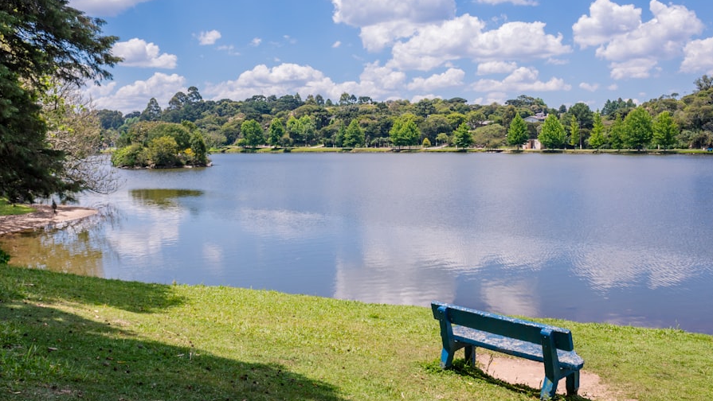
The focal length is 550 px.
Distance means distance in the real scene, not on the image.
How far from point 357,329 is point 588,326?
5451 mm

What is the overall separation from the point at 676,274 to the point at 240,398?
783 inches

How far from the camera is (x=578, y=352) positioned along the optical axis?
33.8ft

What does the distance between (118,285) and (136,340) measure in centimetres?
637

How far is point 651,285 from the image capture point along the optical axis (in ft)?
64.2

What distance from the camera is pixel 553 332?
705cm

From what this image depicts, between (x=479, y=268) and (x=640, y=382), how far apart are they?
1315 cm

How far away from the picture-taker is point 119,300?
11922mm

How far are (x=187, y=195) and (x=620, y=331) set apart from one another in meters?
44.1

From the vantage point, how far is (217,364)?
297 inches

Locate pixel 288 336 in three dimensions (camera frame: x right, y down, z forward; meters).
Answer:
(-1.26, 2.53, 10.31)

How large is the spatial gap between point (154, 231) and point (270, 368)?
25.0 metres

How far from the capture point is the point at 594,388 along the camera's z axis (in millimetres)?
8342

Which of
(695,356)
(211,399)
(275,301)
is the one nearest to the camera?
(211,399)

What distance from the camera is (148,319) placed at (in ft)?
33.6

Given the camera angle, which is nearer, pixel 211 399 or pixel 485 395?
pixel 211 399

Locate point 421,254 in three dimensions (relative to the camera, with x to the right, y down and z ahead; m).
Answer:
(2.90, 2.39, 24.58)

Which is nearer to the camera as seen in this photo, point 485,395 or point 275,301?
point 485,395

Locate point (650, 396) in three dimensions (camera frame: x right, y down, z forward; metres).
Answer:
(4.24, 2.83, 7.98)

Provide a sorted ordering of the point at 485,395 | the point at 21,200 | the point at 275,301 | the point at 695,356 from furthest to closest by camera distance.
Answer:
the point at 21,200, the point at 275,301, the point at 695,356, the point at 485,395

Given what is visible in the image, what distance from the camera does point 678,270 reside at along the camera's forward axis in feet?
70.1

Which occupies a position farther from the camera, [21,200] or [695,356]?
[21,200]

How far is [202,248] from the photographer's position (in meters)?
26.3
